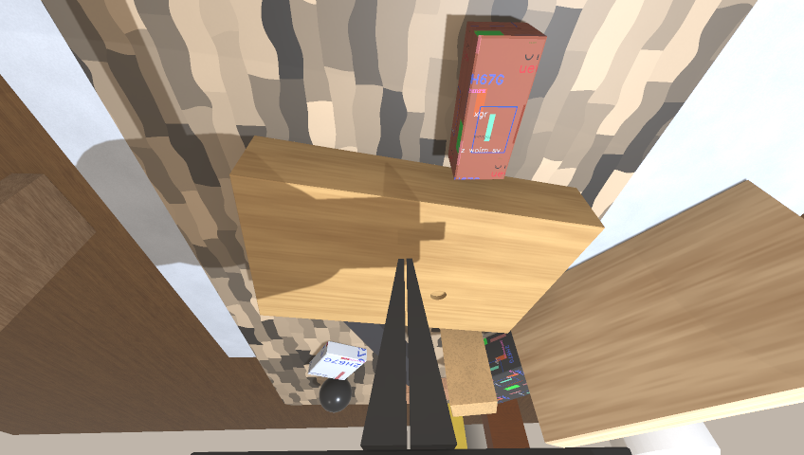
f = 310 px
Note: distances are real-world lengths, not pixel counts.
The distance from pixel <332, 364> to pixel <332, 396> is 62 mm.
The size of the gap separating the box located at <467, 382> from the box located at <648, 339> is 27 mm.
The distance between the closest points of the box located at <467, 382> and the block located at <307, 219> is 16 mm.
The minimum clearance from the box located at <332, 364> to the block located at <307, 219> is 116 mm.
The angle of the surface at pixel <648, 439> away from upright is 0°.
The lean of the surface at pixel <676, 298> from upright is 0°.
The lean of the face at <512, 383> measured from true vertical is 90°.
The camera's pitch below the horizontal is 46°.
